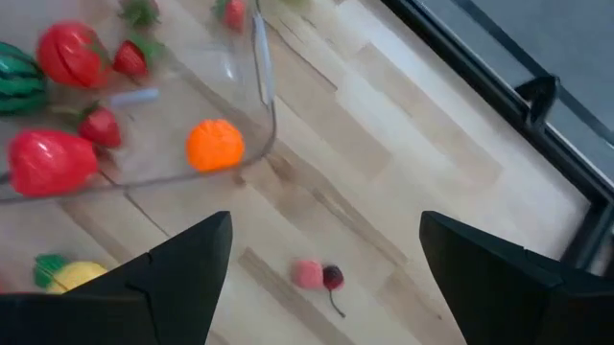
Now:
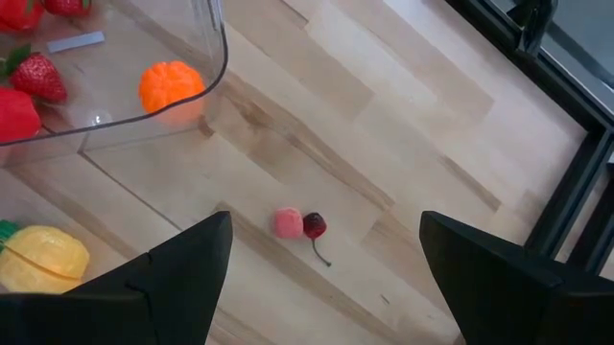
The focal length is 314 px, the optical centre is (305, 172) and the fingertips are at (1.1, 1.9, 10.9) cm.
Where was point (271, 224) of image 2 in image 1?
[293, 273]
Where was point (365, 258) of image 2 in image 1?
[378, 312]
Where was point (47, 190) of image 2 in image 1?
[92, 227]
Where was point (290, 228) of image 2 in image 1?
[310, 279]
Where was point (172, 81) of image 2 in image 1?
[216, 138]
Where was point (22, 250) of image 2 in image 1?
[68, 284]
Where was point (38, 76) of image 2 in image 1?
[102, 126]
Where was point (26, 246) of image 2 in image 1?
[72, 281]
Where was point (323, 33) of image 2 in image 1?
[350, 99]
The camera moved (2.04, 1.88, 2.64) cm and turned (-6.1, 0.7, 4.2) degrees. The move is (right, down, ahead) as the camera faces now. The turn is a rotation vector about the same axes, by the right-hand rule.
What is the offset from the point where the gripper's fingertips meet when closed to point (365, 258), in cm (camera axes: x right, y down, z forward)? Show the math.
Same point in image 1: (378, 312)
Lens distortion: small
Without the rotation = (378, 312) rotated by (6.1, -0.7, -4.2) degrees = (380, 268)
Disparity in x = 380 - 365 = 15 px
Pixels from centre = 380 - 305 = 75 px
Depth = (focal length * move right - pixels from centre * move ahead) / disparity = (314 * 2.04 - 75 * 2.64) / 15 = (640.56 - 198) / 15 = 442.56 / 15 = 29.5 cm
Right of the camera = (x - centre x) * depth / focal length = (365 - 305) * 29.5 / 314 = 5.6 cm
Down from the camera = (y - centre y) * depth / focal length = (258 - 172) * 29.5 / 314 = 8.1 cm
From the fingertips = (right, down, depth) - fingertips = (5.6, 8.1, 29.5) - (1.1, 1.9, 10.9) = (4.5, 6.2, 18.6) cm
Between the fingers? no
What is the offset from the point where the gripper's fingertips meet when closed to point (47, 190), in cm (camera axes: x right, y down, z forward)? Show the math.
Same point in image 1: (92, 227)
Lens distortion: small
Without the rotation = (92, 227) rotated by (6.1, -0.7, -4.2) degrees = (93, 209)
Disparity in x = 93 - 47 = 46 px
Pixels from centre = 93 - 305 = -212 px
Depth = (focal length * move right - pixels from centre * move ahead) / disparity = (314 * 2.04 - (-212) * 2.64) / 46 = (640.56 - (-559.68)) / 46 = 1200.24 / 46 = 26.1 cm
Right of the camera ~ -21.8 cm
Down from the camera ~ 1.5 cm
From the fingertips = (right, down, depth) - fingertips = (-21.8, 1.5, 26.1) - (1.1, 1.9, 10.9) = (-22.9, -0.4, 15.2) cm
Between the fingers? no
